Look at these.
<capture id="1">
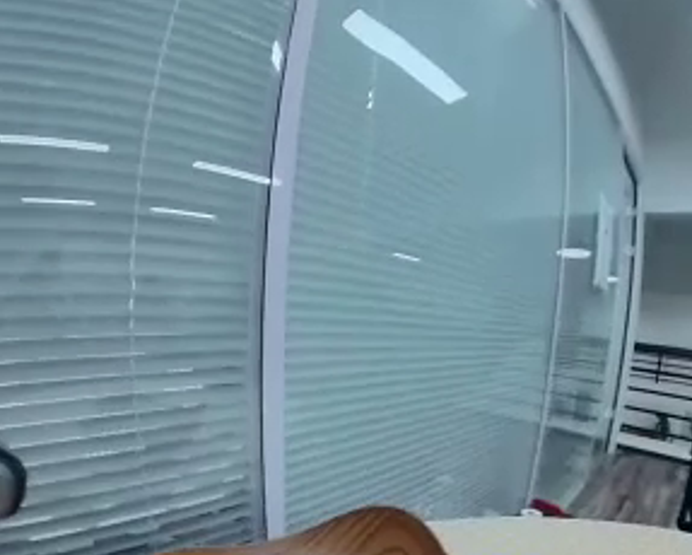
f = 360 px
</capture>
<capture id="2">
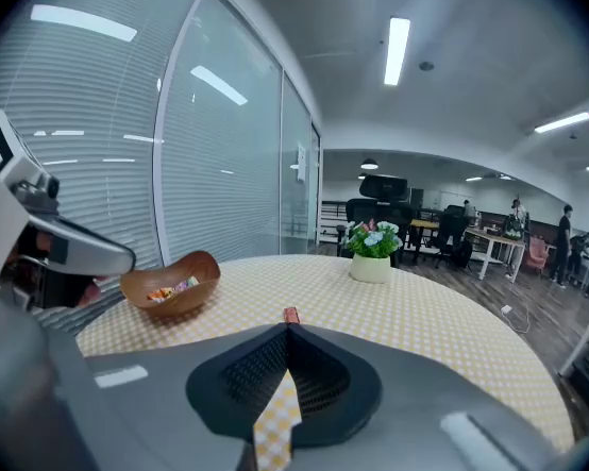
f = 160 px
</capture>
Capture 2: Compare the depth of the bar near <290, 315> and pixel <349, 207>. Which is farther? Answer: Pixel <349, 207>.
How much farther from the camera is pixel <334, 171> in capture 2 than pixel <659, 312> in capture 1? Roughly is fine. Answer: 111cm.
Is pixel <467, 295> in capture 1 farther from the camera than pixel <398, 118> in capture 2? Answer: No.
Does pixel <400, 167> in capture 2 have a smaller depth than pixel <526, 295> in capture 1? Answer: No.
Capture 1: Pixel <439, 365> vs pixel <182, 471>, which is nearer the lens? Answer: Pixel <182, 471>.
